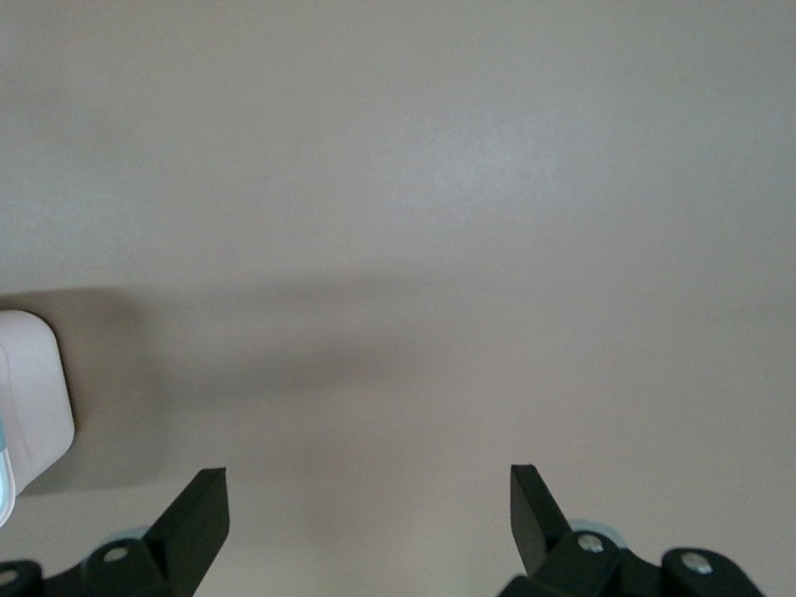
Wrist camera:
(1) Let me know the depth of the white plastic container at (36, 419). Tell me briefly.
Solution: Looks like 52.6 centimetres.
